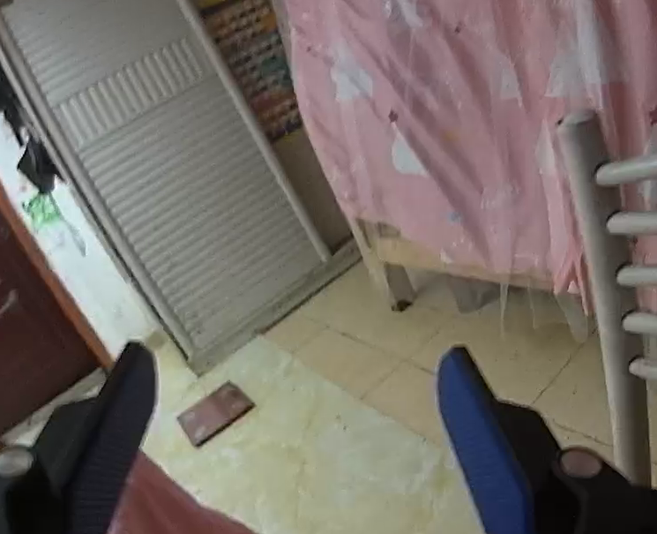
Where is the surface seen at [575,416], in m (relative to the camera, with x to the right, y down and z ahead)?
(0.570, 0.350, 1.131)

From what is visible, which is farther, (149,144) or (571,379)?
(149,144)

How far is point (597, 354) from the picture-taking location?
1248mm

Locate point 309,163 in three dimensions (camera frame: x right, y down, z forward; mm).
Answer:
(-84, -456, 2374)

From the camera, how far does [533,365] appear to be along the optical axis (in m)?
1.352

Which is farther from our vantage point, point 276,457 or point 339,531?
point 276,457

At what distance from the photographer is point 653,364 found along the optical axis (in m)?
0.324

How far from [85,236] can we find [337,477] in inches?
70.31

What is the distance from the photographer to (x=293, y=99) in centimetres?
231.1

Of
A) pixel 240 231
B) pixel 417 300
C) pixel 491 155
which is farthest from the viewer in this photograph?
pixel 240 231

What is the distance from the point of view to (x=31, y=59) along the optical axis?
1.725 meters

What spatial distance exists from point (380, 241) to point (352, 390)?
1.606 ft

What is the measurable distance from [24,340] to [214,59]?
169.6cm

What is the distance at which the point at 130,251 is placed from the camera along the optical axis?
2.016 meters

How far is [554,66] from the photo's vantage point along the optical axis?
3.054 ft

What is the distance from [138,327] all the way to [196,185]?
0.965 metres

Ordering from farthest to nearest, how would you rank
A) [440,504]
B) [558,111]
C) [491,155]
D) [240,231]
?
[240,231], [491,155], [440,504], [558,111]

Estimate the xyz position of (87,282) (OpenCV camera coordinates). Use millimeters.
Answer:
(-1189, 88, 2511)

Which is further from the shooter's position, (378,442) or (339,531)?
(378,442)

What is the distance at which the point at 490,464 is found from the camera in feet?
0.285

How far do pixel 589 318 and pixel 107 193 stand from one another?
169.6cm

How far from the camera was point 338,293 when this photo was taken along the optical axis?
230.8 centimetres
